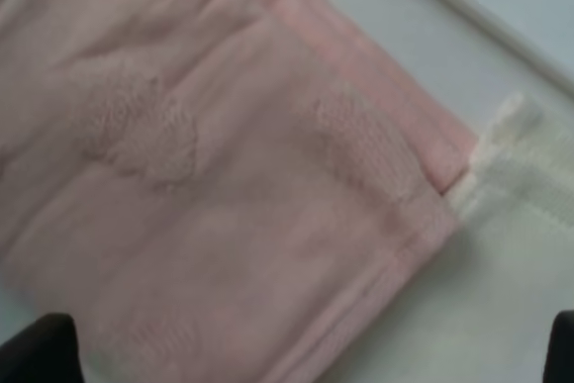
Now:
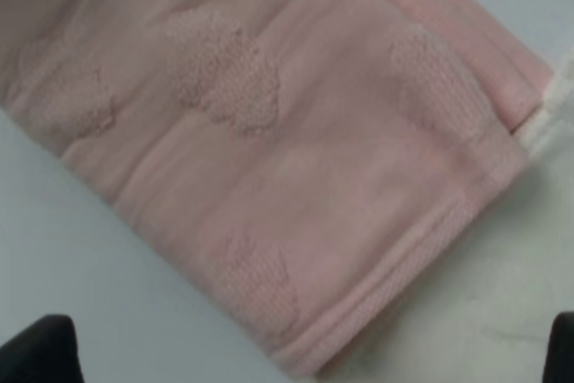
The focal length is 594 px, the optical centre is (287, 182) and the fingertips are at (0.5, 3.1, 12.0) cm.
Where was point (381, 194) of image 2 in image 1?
[306, 258]
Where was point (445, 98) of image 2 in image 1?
[374, 155]
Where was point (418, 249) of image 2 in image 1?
[347, 318]
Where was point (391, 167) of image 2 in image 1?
[317, 229]
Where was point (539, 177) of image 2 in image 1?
[469, 241]
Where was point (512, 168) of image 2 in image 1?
[444, 229]
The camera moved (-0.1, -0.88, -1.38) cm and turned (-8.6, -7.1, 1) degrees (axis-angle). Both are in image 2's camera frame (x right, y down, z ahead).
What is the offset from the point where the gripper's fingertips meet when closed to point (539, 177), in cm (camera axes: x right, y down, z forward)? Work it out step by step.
Same point in image 1: (469, 241)
Lens distortion: small
Corrected for the turn = (469, 241) rotated by (8.6, 7.1, -1) degrees = (553, 148)
Parallax in y = 148 - 177 = -29 px
Pixels from centre = 148 - 182 = -34 px
Depth = (focal length · move down - pixels from centre · move ahead) / parallax = (594 · (-0.88) - (-34) · (-1.38)) / (-29) = (-522.72 - 46.92) / (-29) = -569.64 / (-29) = 19.6 cm
Right of the camera = (x - centre x) · depth / focal length = (539 - 287) · 19.6 / 594 = 8.3 cm
Down from the camera = (y - centre y) · depth / focal length = (177 - 182) · 19.6 / 594 = -0.2 cm
Offset = (right, down, depth) - fingertips = (8.3, -0.2, 19.6) - (0.5, 3.1, 12.0) = (7.8, -3.3, 7.6) cm
If I closed now, would that point be between the fingertips? no
